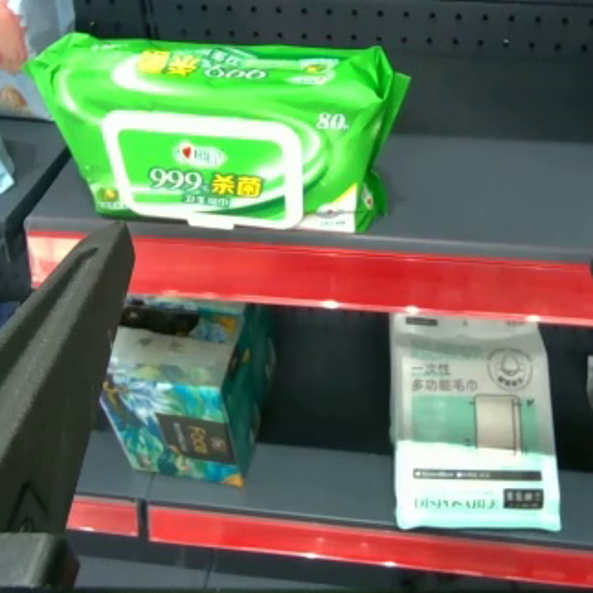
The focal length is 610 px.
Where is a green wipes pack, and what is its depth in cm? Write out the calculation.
Pixel: (221, 131)
Edge pixels: (211, 224), (218, 44)
Apparent size = sqrt((218 - 211)**2 + (224 - 44)**2) = 180 px
Physical size ~ 10.4 cm
Distance = focal length * physical size / apparent size = 610 * 10.4 / 180 = 35.2 cm
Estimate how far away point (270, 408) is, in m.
0.737
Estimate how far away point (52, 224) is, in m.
0.392
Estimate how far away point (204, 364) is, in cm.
55.9
